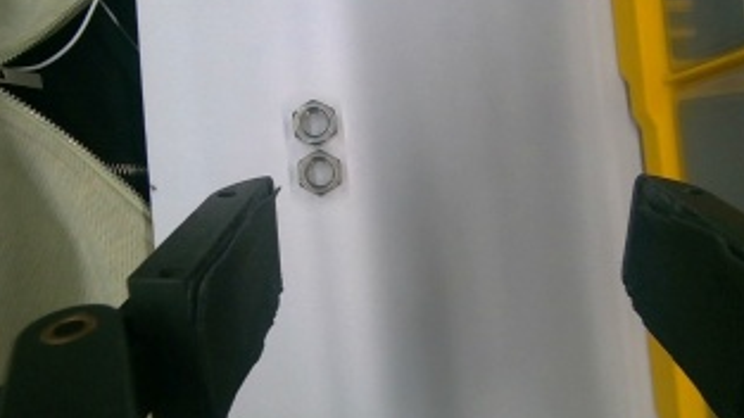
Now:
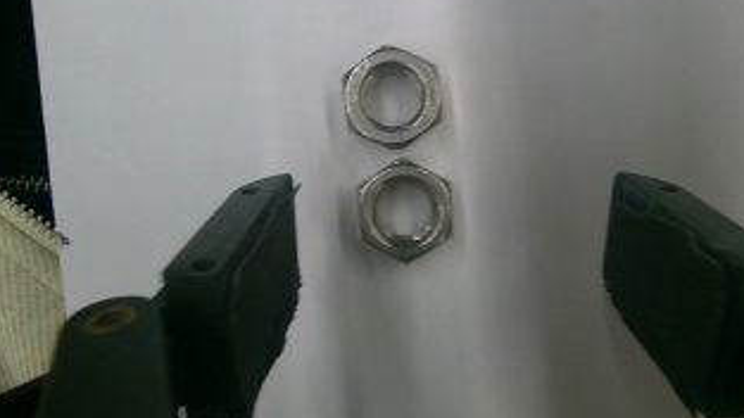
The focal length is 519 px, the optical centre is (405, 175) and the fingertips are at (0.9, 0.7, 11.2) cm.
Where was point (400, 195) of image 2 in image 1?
[316, 164]
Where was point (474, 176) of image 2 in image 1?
[352, 158]
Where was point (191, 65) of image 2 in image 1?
[220, 104]
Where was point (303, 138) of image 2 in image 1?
[272, 140]
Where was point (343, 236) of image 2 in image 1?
[291, 186]
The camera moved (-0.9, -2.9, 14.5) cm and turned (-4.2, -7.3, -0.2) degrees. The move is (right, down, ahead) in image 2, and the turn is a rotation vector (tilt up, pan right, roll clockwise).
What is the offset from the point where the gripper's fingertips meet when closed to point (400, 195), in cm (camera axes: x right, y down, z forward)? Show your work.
In image 1: (316, 164)
Lens distortion: small
Without the rotation = (316, 164) rotated by (4.2, 7.3, 0.2) degrees = (383, 126)
Disparity in y = 126 - 195 = -69 px
Pixels from centre = 126 - 175 = -49 px
Depth = (focal length × move down - pixels from centre × move ahead) / disparity = (519 × (-2.9) - (-49) × 14.5) / (-69) = (-1505.1 - (-710.5)) / (-69) = -794.6 / (-69) = 11.5 cm
Right of the camera = (x - centre x) × depth / focal length = (400 - 405) × 11.5 / 519 = -0.1 cm
Down from the camera = (y - centre y) × depth / focal length = (195 - 175) × 11.5 / 519 = 0.4 cm
From the fingertips = (right, down, depth) - fingertips = (-0.1, 0.4, 11.5) - (0.9, 0.7, 11.2) = (-1.0, -0.3, 0.3) cm
Would the fingertips close on that exact spot? yes
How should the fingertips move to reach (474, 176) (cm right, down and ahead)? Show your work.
In image 1: (352, 158)
Lens distortion: small
Without the rotation = (352, 158) rotated by (4.2, 7.3, 0.2) degrees = (418, 120)
Disparity in x = 418 - 474 = -56 px
Pixels from centre = 418 - 405 = 13 px
Depth = (focal length × move right - pixels from centre × move ahead) / disparity = (519 × (-0.9) - 13 × 14.5) / (-56) = (-467.1 - 188.5) / (-56) = -655.6 / (-56) = 11.7 cm
Right of the camera = (x - centre x) × depth / focal length = (474 - 405) × 11.7 / 519 = 1.6 cm
Down from the camera = (y - centre y) × depth / focal length = (176 - 175) × 11.7 / 519 = 0.0 cm
From the fingertips = (right, down, depth) - fingertips = (1.6, 0.0, 11.7) - (0.9, 0.7, 11.2) = (0.7, -0.7, 0.5) cm
Would the fingertips close on that exact spot? maybe
